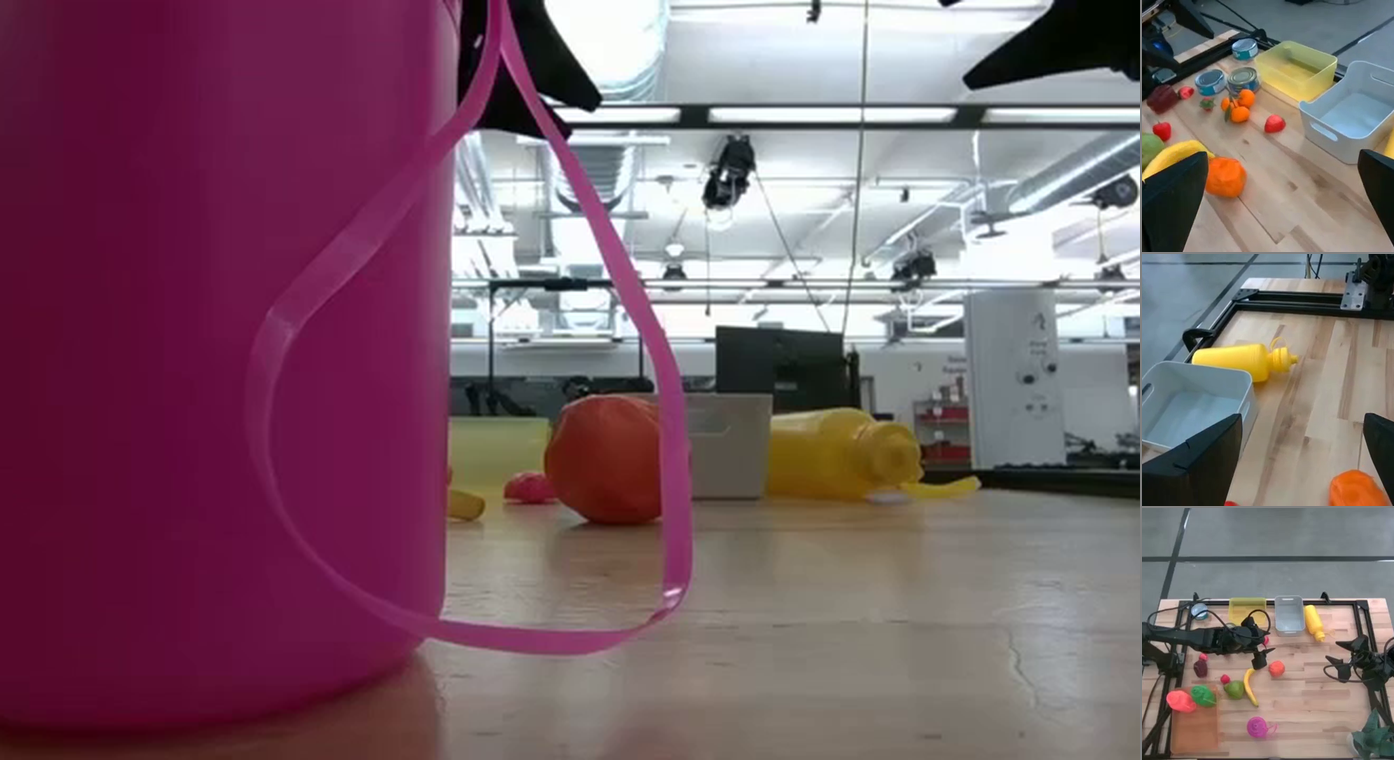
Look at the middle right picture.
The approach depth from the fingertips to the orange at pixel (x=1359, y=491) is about nine centimetres.
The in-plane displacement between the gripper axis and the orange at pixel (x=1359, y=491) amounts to seven centimetres right and fourteen centimetres down.
